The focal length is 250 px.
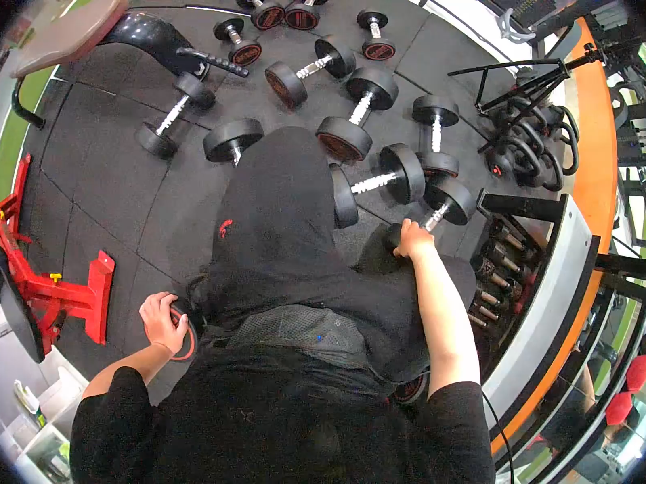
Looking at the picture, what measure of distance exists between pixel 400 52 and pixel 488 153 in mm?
513

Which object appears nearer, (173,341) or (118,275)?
(173,341)

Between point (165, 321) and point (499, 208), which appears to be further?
point (499, 208)

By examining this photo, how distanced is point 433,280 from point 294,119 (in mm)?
630

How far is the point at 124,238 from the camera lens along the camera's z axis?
709 mm

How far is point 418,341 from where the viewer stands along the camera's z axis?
0.45 meters

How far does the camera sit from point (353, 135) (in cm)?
59.9

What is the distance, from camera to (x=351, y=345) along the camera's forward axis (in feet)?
1.14

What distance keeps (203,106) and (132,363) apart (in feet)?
2.51

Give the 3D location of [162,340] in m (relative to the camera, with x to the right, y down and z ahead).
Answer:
(-0.378, 0.229, 0.459)

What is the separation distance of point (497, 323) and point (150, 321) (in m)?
1.18

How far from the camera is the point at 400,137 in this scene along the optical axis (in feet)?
2.42

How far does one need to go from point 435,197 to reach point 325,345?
2.004 feet

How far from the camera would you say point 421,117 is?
27.48 inches

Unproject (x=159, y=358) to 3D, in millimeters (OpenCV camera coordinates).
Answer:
(-355, 253, 408)

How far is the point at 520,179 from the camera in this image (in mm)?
717

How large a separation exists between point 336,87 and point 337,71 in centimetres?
9.2

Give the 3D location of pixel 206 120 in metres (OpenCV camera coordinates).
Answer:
(-0.379, -0.394, 0.671)

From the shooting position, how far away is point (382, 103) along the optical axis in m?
0.66

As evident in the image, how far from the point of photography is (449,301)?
0.37 metres
